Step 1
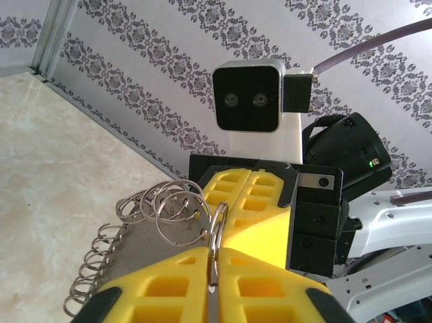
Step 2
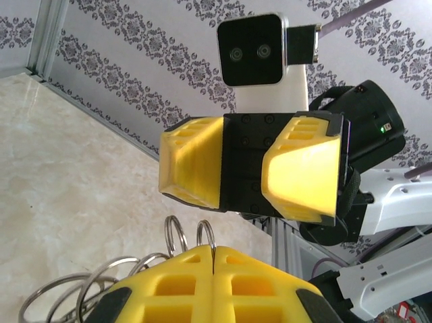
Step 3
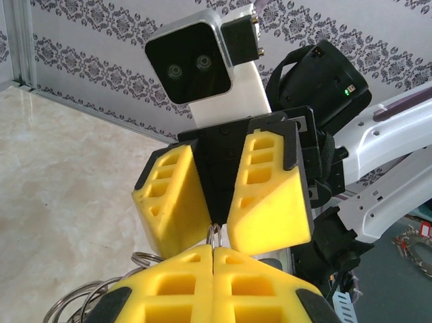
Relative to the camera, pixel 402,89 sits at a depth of 58.9cm.
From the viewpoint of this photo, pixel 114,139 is 61.2cm away.
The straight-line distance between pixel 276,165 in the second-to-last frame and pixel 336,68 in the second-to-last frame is 55.0cm.
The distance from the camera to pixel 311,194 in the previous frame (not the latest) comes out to 10.4cm.
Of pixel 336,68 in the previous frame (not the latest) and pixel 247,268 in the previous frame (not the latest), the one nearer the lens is pixel 247,268 in the previous frame (not the latest).
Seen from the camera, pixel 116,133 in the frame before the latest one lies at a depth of 64.3cm.
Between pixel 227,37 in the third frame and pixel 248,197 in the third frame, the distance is 8.9cm.
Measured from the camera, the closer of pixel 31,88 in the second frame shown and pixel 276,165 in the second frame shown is pixel 276,165 in the second frame shown.
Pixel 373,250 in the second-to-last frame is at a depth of 68.8cm.
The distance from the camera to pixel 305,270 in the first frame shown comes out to 16.8cm.
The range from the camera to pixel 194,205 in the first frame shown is 12.1cm.
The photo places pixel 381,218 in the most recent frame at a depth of 38.1cm.
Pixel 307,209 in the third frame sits 11.1cm from the camera.
